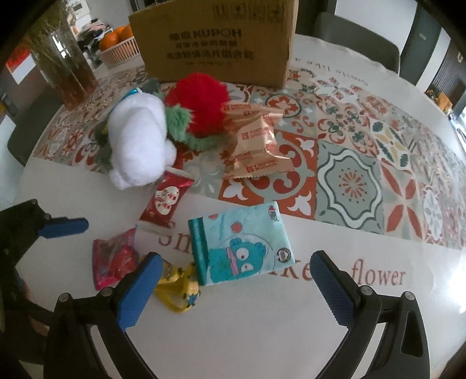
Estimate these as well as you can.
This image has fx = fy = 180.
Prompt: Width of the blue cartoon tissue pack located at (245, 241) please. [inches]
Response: 3in

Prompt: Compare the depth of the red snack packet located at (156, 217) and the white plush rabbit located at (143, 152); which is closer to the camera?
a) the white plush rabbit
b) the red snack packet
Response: a

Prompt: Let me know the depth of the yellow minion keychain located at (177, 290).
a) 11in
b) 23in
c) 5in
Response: c

